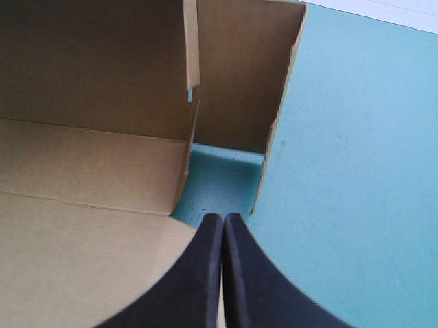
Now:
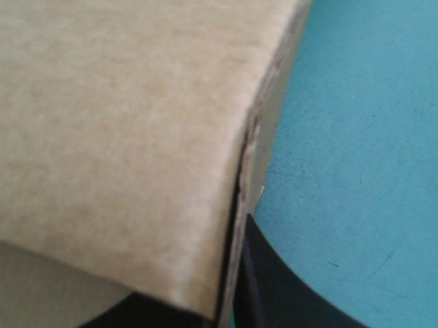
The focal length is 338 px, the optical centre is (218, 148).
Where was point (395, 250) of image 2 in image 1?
[240, 154]
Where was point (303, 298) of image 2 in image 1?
on the gripper
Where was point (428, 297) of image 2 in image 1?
[260, 171]
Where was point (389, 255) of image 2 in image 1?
[237, 157]
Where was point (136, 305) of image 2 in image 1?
on the gripper
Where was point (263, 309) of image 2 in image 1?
on the gripper
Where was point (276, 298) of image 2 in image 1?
on the gripper
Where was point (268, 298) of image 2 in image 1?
on the gripper
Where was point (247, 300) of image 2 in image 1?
on the gripper
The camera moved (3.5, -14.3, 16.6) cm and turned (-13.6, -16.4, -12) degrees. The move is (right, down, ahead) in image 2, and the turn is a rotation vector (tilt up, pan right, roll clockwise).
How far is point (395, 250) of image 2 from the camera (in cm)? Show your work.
In image 1: (240, 154)
Lens distortion: small
Without the rotation = (240, 154) rotated by (13.6, 16.4, 12) degrees = (350, 86)
Parallax in y = 86 - 250 = -164 px
Pixels from centre = 86 - 148 = -62 px
Depth = (focal length * move down - pixels from centre * move ahead) / parallax = (338 * (-14.3) - (-62) * 16.6) / (-164) = (-4833.4 - (-1029.2)) / (-164) = -3804.2 / (-164) = 23.2 cm
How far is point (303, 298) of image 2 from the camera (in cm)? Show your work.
In image 1: it moves with the camera, so can't triangulate
Depth ≈ 7.1 cm
